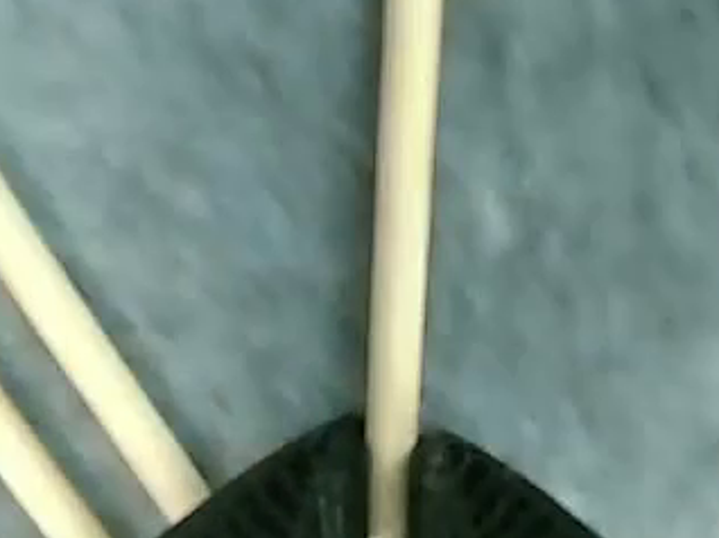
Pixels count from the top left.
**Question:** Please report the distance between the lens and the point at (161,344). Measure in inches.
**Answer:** 4.7

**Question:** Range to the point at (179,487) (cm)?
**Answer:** 12.2

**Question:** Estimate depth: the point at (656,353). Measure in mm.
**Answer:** 113

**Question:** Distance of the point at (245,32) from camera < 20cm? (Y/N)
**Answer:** Y

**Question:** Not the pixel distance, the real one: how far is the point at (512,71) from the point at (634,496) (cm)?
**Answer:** 5.2

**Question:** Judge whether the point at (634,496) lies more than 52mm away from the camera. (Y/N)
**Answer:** Y

